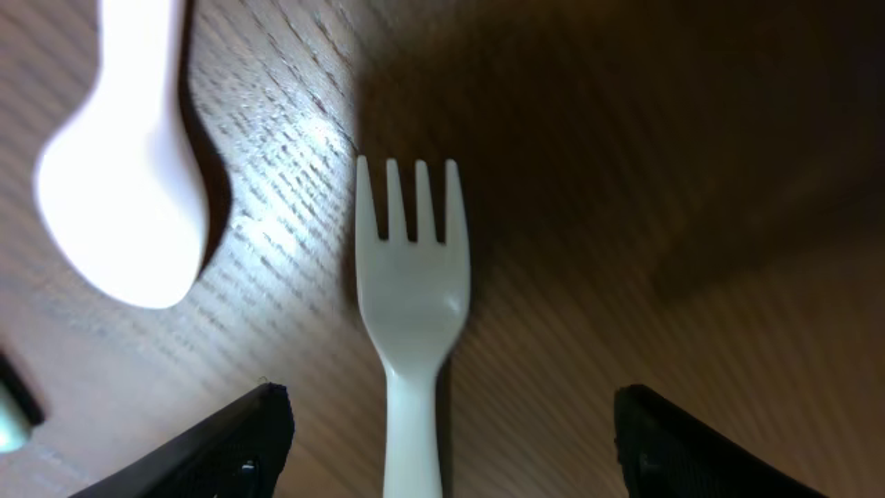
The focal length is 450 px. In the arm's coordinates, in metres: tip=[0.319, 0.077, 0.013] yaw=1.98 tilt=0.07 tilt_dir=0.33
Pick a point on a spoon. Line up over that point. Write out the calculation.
Spoon: pixel (118, 180)
Spot straight below the gripper: (443, 342)
Error right in the picture ≈ -0.069 m
Error up in the picture ≈ 0.042 m
Picture right, in the arm's axes = (cos(yaw), sin(yaw)) = (cos(1.98), sin(1.98)) = (-0.398, 0.917)
Picture up, in the arm's axes = (-sin(yaw), cos(yaw)) = (-0.917, -0.398)
Move = error right * picture right + error up * picture up = -0.069 * (-0.398, 0.917) + 0.042 * (-0.917, -0.398) = (-0.011, -0.080) m
Goal = tip + move = (0.319, 0.077) + (-0.011, -0.080) = (0.308, -0.003) m
Distance to move = sqrt((-0.011)^2 + (-0.080)^2) = 0.081 m
Lined up before moving (within 0.02 m)? 0.081 >= 0.02, so no
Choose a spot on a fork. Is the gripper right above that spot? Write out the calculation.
Fork: pixel (412, 274)
Spot straight below the gripper: (443, 342)
Error right in the picture ≈ -0.007 m
Error up in the picture ≈ 0.018 m
Picture right, in the arm's axes = (cos(yaw), sin(yaw)) = (cos(1.98), sin(1.98)) = (-0.398, 0.917)
Picture up, in the arm's axes = (-sin(yaw), cos(yaw)) = (-0.917, -0.398)
Move = error right * picture right + error up * picture up = -0.007 * (-0.398, 0.917) + 0.018 * (-0.917, -0.398) = (-0.014, -0.014) m
Goal = tip + move = (0.319, 0.077) + (-0.014, -0.014) = (0.305, 0.063) m
Distance to move = sqrt((-0.014)^2 + (-0.014)^2) = 0.01980 m
Lined up (within 0.02 m)? 0.01980 < 0.02, so yes
